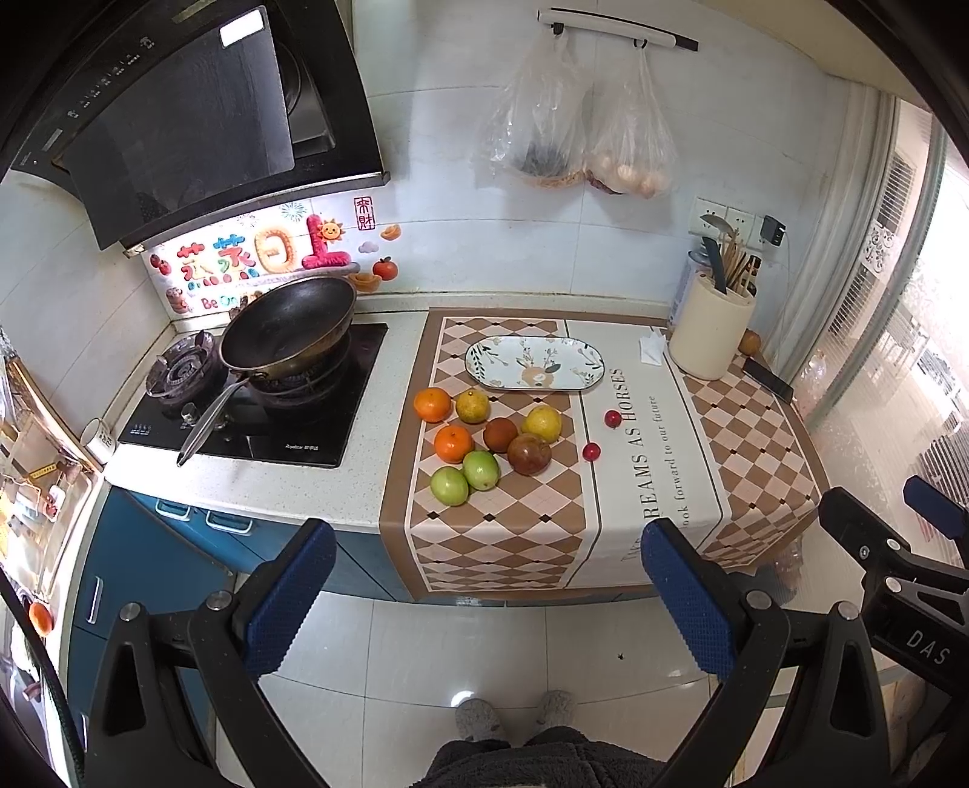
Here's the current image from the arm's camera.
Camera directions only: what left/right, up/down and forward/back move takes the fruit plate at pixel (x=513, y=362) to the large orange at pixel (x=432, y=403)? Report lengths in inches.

left by 5.8, down by 3.4, back by 4.9

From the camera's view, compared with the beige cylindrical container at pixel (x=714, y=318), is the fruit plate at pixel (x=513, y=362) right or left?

left

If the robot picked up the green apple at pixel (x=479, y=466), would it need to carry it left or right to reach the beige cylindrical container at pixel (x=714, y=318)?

right

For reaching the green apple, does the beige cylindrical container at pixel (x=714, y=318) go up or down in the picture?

down

